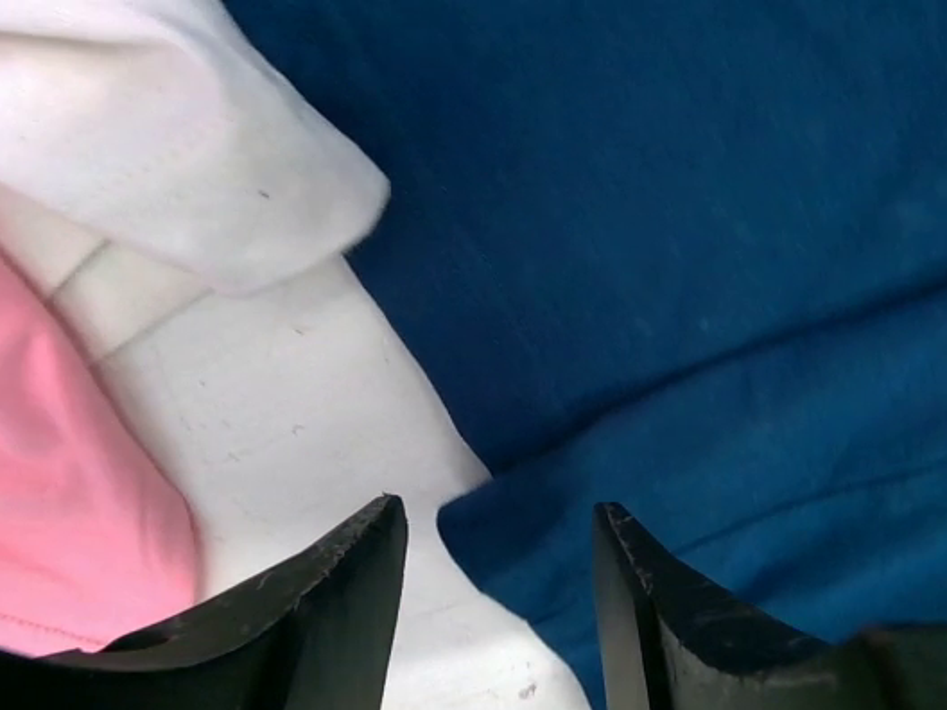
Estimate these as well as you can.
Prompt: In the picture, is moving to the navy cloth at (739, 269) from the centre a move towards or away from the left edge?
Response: Away from

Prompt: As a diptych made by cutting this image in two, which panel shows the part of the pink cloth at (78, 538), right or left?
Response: Left

